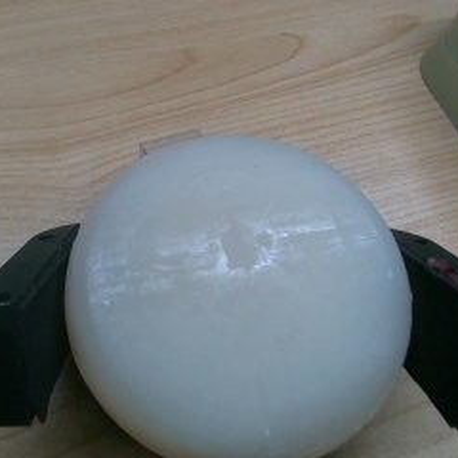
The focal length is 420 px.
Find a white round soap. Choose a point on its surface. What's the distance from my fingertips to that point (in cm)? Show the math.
Where the fingertips would meet: at (220, 256), depth ≈ 11.4 cm
White round soap: at (239, 289), depth ≈ 7.1 cm
Forward = object depth - fingertip depth = 7.1 - 11.4 = -4.3 cm
Right of the fingertips ≈ 0.0 cm
Down from the fingertips ≈ 0.3 cm
Total distance = √(forward² + right² + down²) = √((-4.3)² + 0.0² + 0.3²) = 4.3 cm
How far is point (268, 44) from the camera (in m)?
0.153
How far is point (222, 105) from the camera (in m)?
0.139
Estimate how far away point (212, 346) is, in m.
0.068
